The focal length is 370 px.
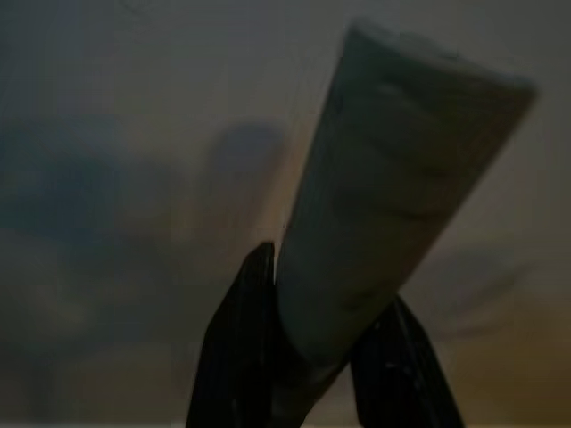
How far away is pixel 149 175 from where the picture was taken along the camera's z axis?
18.4 centimetres

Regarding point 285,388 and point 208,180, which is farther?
point 208,180

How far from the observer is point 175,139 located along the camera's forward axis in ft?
0.568

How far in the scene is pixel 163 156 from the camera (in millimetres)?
179

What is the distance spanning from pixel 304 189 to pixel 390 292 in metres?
0.026

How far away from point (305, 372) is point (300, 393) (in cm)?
1.0

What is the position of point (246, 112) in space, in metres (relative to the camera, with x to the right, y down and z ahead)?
(-0.019, -0.046, 0.166)

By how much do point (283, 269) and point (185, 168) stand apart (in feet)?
0.415

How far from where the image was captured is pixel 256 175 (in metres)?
0.187

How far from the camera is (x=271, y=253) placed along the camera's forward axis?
85 mm

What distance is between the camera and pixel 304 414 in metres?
0.098

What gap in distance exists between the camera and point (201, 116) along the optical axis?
0.546 feet

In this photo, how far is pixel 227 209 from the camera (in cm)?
19.7

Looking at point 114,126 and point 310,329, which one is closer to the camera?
point 310,329

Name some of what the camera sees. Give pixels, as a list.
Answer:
- pale grey cylindrical broom handle [393, 178]

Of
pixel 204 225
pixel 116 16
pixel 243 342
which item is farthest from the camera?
pixel 204 225

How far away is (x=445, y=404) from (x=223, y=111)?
0.465ft

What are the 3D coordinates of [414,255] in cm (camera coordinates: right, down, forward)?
(2.1, 0.7, 6.2)
